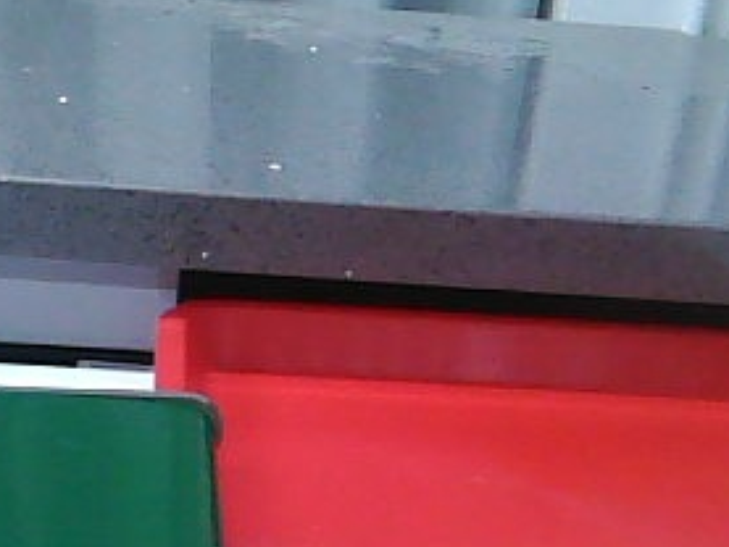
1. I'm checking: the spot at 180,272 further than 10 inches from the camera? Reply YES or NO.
YES
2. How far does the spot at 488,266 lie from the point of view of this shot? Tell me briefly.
Around 24.2 inches.
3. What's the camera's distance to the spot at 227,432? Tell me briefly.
Around 22.3 inches.
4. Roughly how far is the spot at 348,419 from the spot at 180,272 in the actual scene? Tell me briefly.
About 4.2 inches, straight-line.
